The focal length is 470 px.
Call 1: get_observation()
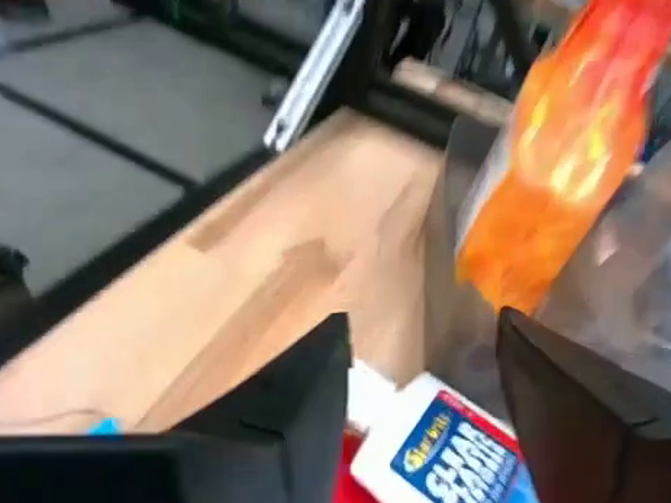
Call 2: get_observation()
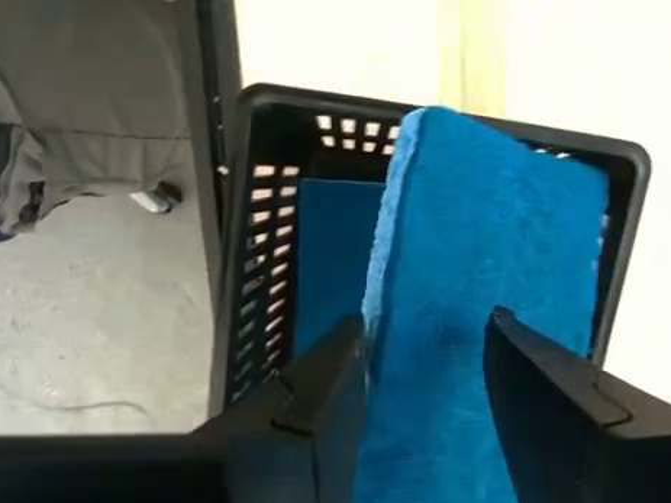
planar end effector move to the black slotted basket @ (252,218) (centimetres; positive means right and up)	[-4.9, 1.9]
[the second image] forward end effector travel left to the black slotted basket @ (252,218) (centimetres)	3.6
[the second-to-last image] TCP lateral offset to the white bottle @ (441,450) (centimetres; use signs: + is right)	1.3
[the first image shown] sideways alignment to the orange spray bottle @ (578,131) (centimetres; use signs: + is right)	7.8
